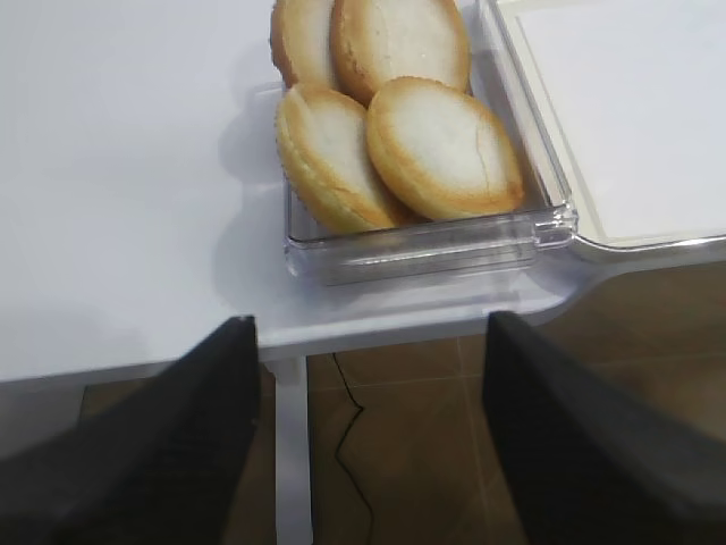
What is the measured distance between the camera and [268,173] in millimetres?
350

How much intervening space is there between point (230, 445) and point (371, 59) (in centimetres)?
25.2

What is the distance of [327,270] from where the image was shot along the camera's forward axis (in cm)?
25.8

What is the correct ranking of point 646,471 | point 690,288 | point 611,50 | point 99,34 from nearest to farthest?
1. point 646,471
2. point 611,50
3. point 99,34
4. point 690,288

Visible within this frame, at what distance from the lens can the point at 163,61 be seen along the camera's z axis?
422 mm

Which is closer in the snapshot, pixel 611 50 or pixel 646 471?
pixel 646 471

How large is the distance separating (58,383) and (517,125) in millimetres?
280

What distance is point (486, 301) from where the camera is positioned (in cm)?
28.5

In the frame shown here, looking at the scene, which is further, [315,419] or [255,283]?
[315,419]

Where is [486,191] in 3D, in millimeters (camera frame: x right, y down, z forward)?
(62, -28, 282)

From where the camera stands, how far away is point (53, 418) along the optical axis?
1.10 metres

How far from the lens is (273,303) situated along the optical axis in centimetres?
29.6

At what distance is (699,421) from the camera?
109.5 cm

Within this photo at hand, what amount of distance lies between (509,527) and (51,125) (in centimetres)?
96.9

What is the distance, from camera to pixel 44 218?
346mm

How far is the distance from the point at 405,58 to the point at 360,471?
3.039ft

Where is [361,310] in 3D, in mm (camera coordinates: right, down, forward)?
(-2, 33, 289)

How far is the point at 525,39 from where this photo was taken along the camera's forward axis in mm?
394

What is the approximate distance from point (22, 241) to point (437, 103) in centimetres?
25.9

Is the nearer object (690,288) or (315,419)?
(315,419)

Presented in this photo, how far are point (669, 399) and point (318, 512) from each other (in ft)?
2.39

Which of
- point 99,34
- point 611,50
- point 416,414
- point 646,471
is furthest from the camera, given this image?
point 416,414

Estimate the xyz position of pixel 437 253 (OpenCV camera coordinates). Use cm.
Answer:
(3.5, 0.3, 26.4)
